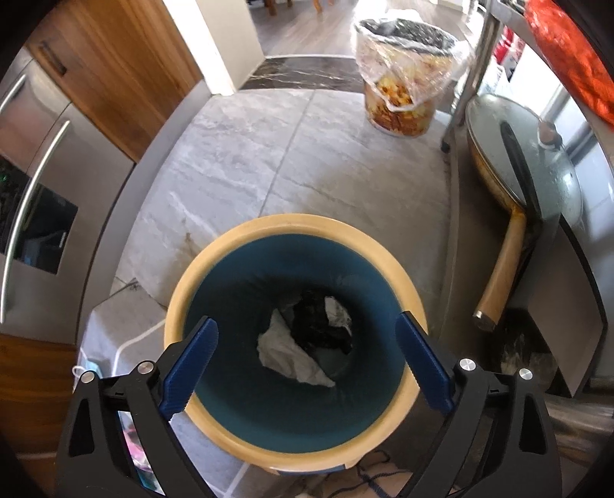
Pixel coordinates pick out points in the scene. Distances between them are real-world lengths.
The point at (x=395, y=280) lies at a distance from the point at (x=372, y=141) of about 481mm.
Of the point at (x=395, y=280) and the point at (x=169, y=137), the lower depth value goes to the point at (x=395, y=280).
Measured point to point, the point at (x=302, y=182) and the point at (x=169, y=137) are 510mm apart.
The distance between the lens and the point at (x=302, y=182) is 543mm.
Measured from the camera, the point at (x=372, y=141) is 552mm away.
The estimated depth of the point at (x=313, y=57) from the camera is 731mm.
